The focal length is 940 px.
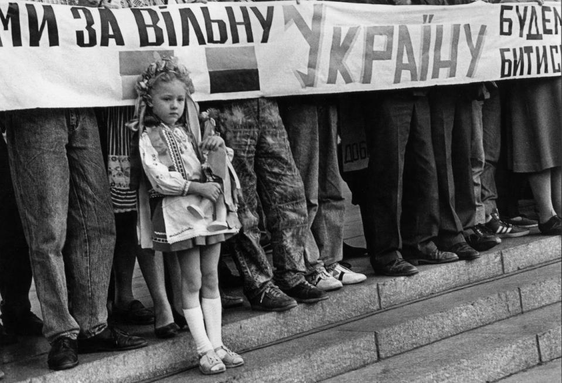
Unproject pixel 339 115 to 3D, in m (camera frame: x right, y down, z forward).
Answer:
(0.39, -0.51, 6.29)

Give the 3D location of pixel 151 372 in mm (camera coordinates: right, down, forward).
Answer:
(-628, 878, 4562)

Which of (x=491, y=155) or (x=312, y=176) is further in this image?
(x=491, y=155)

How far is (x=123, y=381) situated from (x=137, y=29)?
1.81m

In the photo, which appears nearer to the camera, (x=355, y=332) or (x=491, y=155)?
(x=355, y=332)

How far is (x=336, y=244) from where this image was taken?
230 inches

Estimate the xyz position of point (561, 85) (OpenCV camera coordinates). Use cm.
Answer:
(216, -81, 726)

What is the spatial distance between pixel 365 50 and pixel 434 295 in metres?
1.64

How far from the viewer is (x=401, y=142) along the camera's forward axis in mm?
6047

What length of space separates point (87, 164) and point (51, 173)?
21 cm

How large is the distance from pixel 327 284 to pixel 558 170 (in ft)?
8.81

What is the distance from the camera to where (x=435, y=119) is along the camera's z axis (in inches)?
251

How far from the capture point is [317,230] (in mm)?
5789

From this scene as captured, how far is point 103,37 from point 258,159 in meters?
1.11

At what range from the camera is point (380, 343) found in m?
5.13

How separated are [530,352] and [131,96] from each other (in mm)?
2635

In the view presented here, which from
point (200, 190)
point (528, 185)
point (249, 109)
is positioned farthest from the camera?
point (528, 185)

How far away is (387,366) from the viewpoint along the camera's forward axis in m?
4.96

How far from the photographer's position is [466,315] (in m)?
5.70

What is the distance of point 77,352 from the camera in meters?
4.52

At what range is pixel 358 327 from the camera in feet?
17.3

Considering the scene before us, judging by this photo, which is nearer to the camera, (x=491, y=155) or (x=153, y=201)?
(x=153, y=201)

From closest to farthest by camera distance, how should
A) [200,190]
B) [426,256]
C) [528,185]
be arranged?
[200,190] → [426,256] → [528,185]
